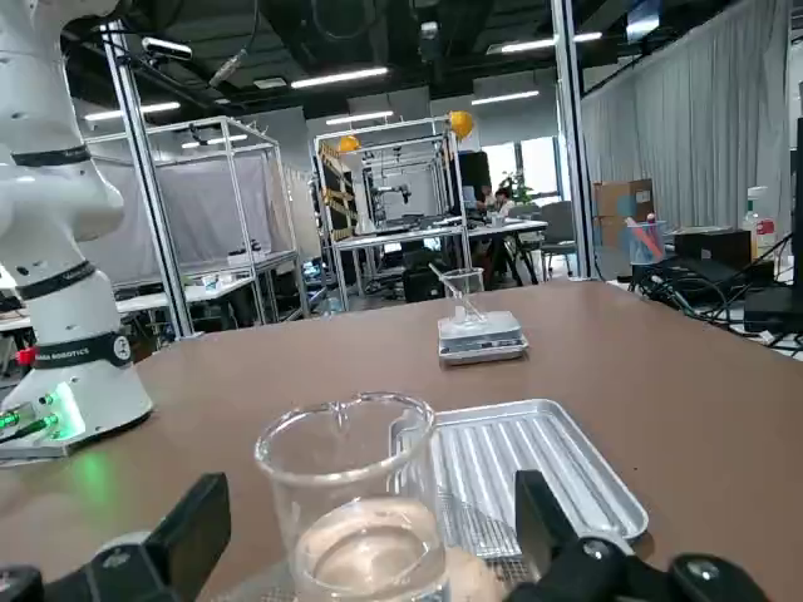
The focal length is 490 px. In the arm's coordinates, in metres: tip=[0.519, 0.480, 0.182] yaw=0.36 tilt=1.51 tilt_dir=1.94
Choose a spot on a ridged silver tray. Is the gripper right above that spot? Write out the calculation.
Ridged silver tray: pixel (481, 444)
Where the gripper would land: (396, 594)
Error right in the image: about 0.067 m
Error up in the image: about 0.337 m
Image right, in the arm's axes = (cos(yaw), sin(yaw)) = (cos(0.36), sin(0.36)) = (0.936, 0.352)
Image up, in the arm's axes = (-sin(yaw), cos(yaw)) = (-0.352, 0.936)
Move = error right * image right + error up * image up = 0.067 * (0.936, 0.352) + 0.337 * (-0.352, 0.936) = (-0.056, 0.339) m
Goal = tip + move = (0.519, 0.480) + (-0.056, 0.339) = (0.463, 0.819) m
Length of the move = sqrt((-0.056)^2 + 0.339^2) = 0.344 m
Lined up (within 0.02 m)? 0.344 >= 0.02, so no
